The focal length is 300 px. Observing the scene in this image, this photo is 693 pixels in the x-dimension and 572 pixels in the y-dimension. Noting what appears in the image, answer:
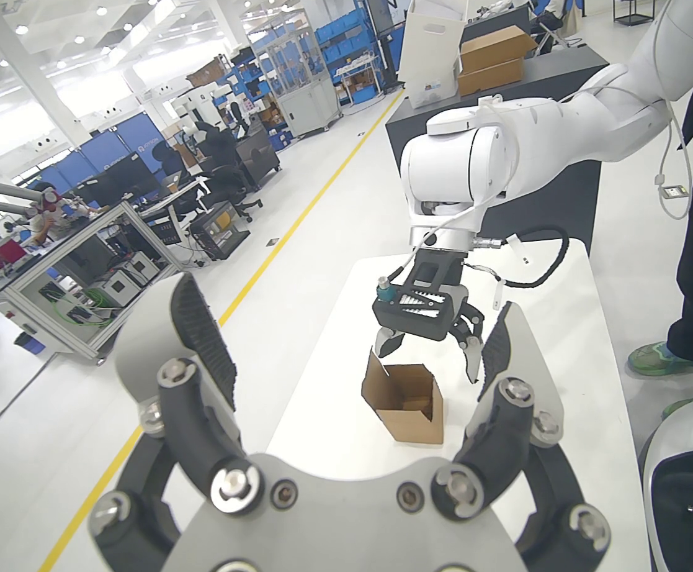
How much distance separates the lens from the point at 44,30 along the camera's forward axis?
4.884m

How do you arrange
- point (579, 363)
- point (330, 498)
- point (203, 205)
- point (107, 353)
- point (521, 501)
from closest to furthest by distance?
point (330, 498) < point (521, 501) < point (579, 363) < point (107, 353) < point (203, 205)

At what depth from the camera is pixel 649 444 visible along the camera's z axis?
0.667 metres

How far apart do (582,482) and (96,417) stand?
2682 mm

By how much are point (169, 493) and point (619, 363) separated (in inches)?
79.02

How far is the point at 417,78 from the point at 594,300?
3.388 feet

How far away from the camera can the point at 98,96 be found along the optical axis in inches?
235.24

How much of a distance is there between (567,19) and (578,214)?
5.067 metres

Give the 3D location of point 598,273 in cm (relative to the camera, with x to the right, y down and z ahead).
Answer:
(119.8, -6.0, 136.1)

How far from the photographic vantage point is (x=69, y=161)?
5.385m

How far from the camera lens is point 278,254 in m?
2.738

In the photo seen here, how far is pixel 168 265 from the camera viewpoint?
3.140 metres

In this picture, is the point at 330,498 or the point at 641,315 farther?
the point at 641,315

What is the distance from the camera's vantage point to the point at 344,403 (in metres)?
0.607

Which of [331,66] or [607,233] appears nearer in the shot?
[607,233]

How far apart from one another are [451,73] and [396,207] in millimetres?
1482

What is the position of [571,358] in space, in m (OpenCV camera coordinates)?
(0.386, 0.123, 0.492)

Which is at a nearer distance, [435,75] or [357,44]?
[435,75]

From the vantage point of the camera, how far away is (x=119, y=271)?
267.2 cm

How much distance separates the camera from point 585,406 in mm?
432

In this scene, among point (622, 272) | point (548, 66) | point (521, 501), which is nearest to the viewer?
point (521, 501)

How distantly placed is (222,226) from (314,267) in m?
1.449

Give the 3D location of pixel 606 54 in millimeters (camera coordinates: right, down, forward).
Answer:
(3246, -2894, 3371)
